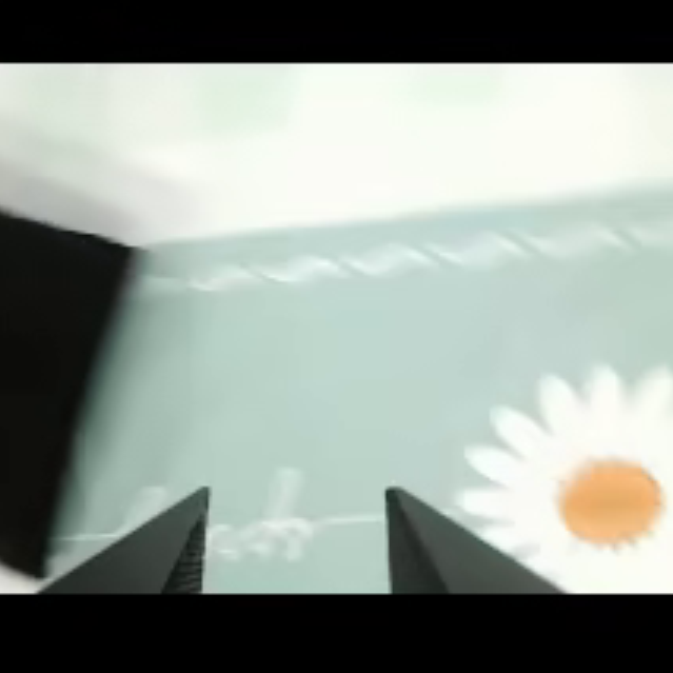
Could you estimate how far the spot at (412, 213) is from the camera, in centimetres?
30.4 centimetres
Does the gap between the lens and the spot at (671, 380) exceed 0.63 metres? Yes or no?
No
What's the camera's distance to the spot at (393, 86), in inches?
11.6 inches
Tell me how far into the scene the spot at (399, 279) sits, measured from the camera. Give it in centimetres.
31.0 centimetres
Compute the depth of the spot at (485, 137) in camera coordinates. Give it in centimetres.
29.4 centimetres
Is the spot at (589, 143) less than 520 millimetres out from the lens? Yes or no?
Yes
